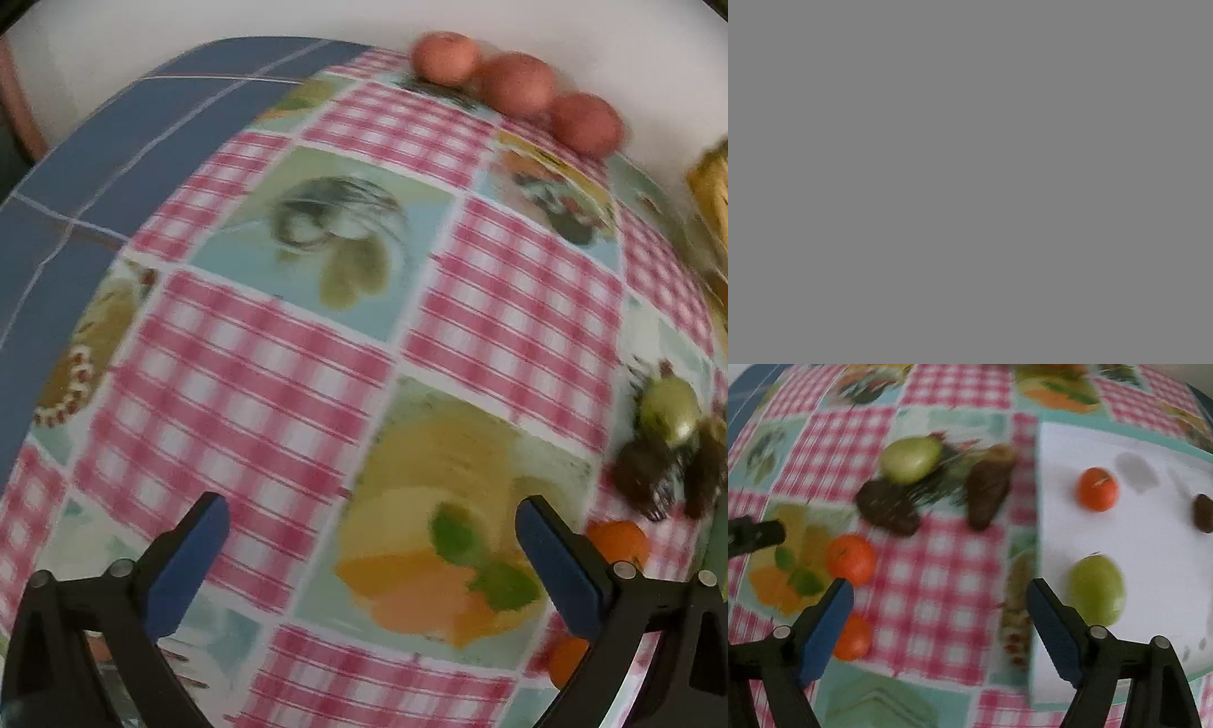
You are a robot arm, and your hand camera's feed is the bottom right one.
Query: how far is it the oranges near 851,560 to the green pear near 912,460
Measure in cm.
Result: About 8.8 centimeters, straight-line.
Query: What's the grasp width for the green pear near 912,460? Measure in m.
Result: Approximately 0.049 meters.
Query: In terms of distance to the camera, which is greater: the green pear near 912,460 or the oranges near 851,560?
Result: I'd go with the green pear.
